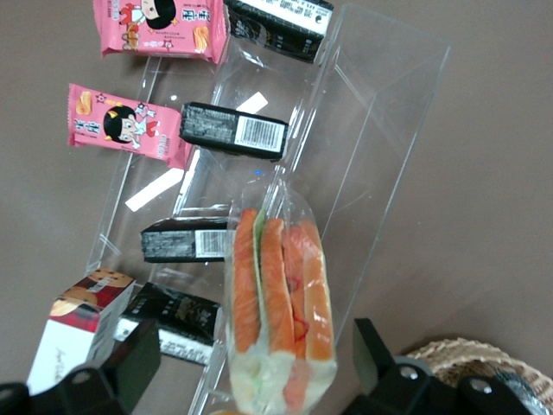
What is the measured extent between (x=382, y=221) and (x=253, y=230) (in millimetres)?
228

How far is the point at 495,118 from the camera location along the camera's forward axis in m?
0.37

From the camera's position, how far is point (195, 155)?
1.071 ft

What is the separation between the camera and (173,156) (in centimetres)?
31.0

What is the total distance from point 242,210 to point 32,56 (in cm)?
31.7

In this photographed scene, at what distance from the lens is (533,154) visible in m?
0.38

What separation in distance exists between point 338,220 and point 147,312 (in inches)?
8.80

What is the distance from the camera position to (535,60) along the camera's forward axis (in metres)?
0.37

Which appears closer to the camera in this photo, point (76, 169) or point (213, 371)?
point (213, 371)

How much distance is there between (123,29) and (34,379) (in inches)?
12.20

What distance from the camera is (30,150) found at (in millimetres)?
367

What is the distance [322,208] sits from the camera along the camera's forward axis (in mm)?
382

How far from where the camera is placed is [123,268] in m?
0.38

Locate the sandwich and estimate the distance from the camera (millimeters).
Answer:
(282, 285), 162 millimeters

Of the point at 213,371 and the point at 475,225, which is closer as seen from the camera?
the point at 213,371

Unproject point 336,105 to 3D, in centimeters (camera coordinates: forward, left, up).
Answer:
(36.9, -6.2, 11.3)

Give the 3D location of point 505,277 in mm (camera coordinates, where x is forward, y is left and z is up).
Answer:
(396, -271, -84)

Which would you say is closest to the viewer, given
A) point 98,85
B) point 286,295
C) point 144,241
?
point 286,295
